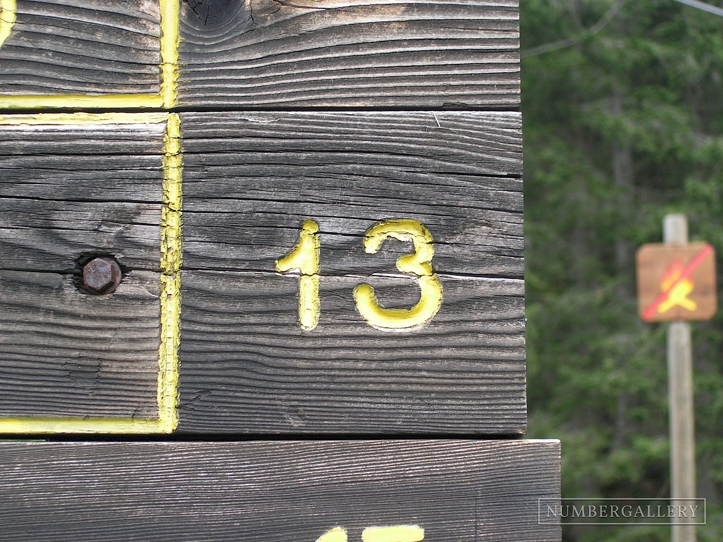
- the weathered wooden sign at pixel (676, 282) measured width: 0.25 metres
